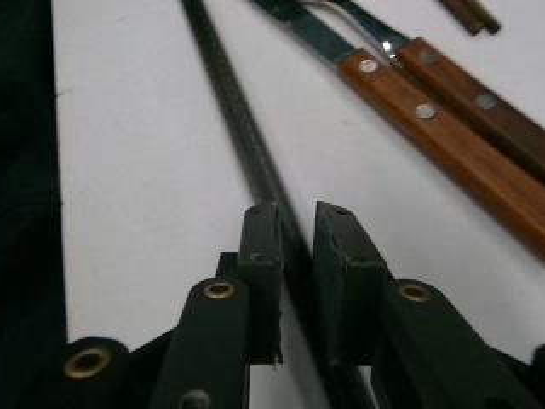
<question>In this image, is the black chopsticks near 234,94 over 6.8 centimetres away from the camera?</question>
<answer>yes</answer>
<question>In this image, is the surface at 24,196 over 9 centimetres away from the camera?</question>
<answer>yes</answer>
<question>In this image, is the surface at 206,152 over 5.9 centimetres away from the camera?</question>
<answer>yes</answer>
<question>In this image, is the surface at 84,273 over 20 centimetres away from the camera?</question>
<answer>no</answer>
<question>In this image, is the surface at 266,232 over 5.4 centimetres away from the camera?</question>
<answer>yes</answer>
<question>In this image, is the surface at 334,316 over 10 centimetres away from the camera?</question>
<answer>no</answer>
